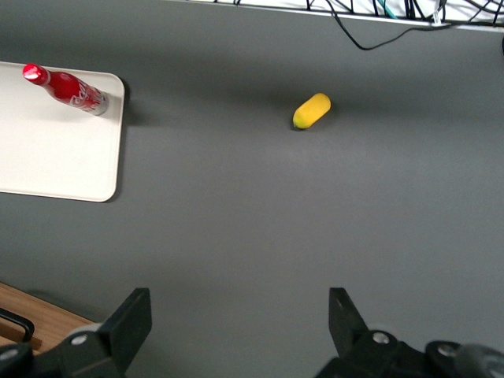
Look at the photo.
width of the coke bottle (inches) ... 2.0
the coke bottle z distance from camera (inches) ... 19.9
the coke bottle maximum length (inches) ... 6.8
